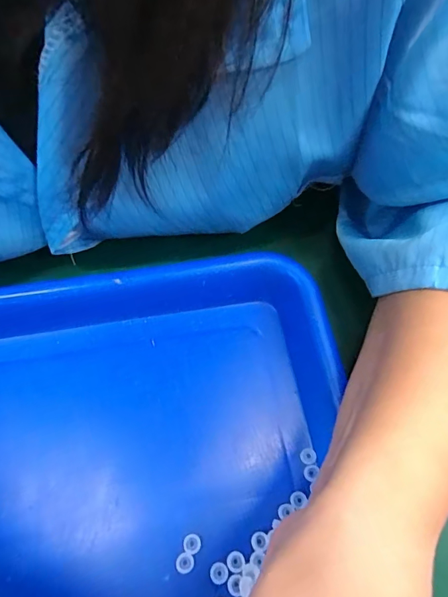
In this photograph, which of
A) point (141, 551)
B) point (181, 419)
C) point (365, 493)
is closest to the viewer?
point (365, 493)

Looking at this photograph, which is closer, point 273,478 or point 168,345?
point 273,478

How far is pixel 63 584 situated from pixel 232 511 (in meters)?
0.082

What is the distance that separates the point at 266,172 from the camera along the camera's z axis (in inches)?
7.94

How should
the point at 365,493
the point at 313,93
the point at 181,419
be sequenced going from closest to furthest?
the point at 365,493, the point at 313,93, the point at 181,419

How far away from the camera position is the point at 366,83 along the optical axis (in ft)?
0.547

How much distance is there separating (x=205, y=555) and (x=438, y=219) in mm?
187

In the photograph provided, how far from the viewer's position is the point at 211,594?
0.588 ft

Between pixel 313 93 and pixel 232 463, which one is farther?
pixel 232 463

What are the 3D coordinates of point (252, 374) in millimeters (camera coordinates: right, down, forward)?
(16, 42, 227)

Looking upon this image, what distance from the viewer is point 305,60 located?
0.523ft

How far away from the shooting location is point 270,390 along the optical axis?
22.2 centimetres

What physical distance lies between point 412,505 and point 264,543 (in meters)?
0.095

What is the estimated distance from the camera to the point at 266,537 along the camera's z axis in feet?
0.619

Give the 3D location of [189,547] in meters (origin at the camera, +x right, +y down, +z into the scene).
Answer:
(-0.016, 0.112, 0.185)

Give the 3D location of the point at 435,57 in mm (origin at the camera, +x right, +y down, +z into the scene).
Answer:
(79, -90, 154)

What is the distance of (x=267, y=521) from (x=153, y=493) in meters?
0.058

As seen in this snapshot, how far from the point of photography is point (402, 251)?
0.618 feet

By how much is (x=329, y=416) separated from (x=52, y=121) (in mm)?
185

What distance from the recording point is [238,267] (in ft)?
0.780

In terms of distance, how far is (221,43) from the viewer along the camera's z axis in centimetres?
14.6

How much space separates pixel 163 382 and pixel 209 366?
0.027m

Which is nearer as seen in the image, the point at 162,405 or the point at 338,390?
the point at 338,390
